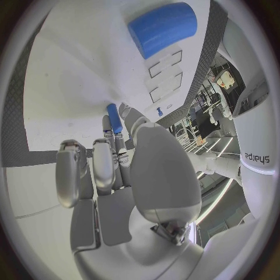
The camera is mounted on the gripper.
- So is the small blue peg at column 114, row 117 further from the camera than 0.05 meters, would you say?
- Yes.
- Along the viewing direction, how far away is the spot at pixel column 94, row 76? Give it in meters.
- 0.08 meters.
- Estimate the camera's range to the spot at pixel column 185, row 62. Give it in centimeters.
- 10 centimeters.
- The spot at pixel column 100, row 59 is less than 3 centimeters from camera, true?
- No.
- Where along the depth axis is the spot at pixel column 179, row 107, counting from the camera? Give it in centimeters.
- 32 centimeters.
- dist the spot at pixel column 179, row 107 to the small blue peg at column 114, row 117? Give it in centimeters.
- 32 centimeters.
